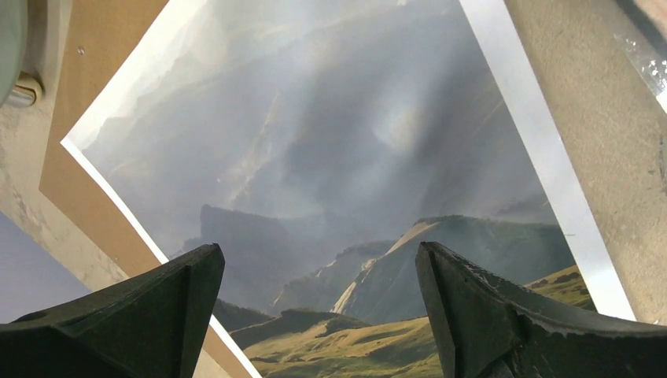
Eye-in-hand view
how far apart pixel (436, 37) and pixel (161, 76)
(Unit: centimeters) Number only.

15.1

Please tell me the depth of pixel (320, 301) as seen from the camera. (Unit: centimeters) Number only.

22.9

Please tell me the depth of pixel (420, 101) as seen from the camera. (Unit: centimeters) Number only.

14.2

